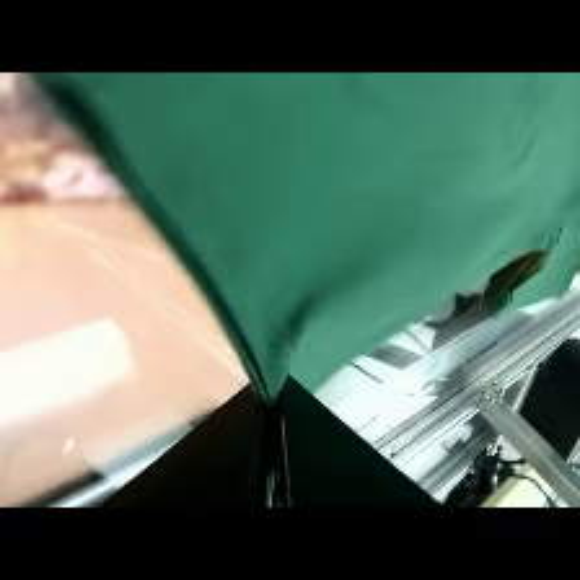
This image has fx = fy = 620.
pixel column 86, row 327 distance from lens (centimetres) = 25
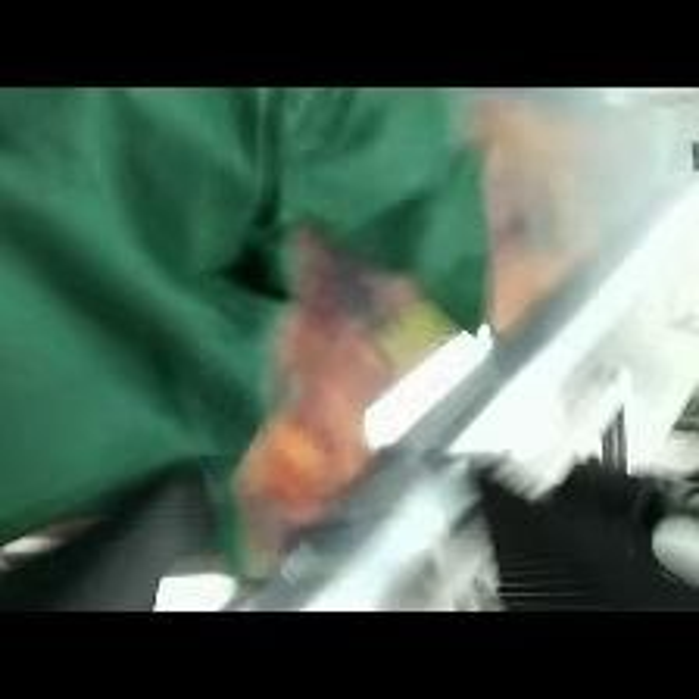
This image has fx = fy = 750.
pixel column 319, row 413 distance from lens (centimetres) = 47
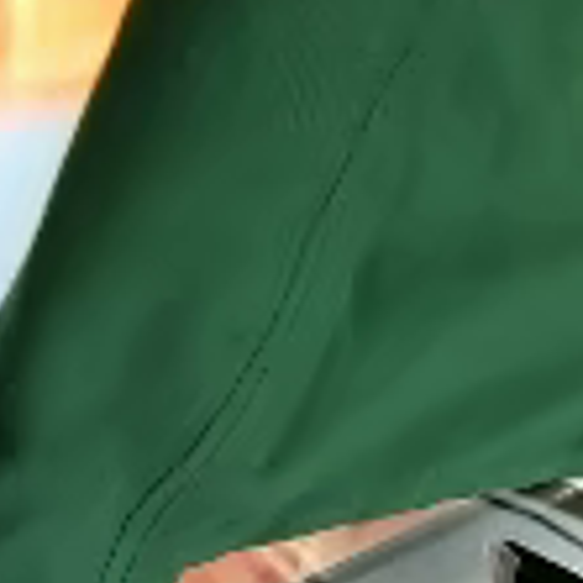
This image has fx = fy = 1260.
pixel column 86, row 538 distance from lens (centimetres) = 26
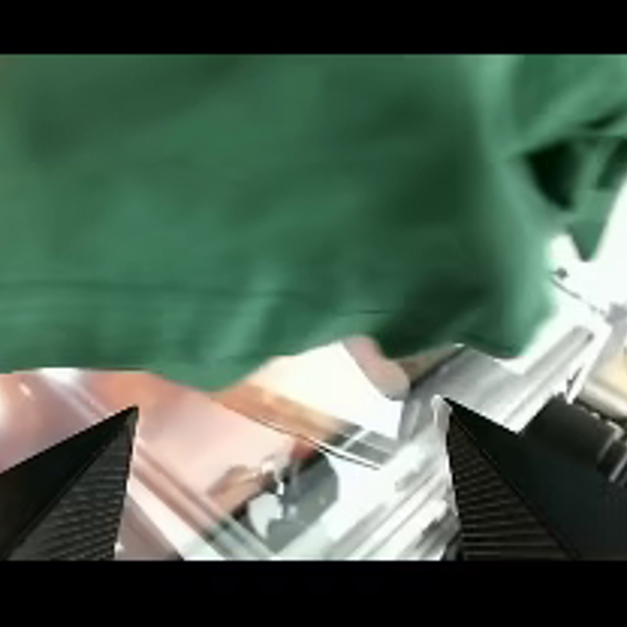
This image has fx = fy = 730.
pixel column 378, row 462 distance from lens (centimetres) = 48
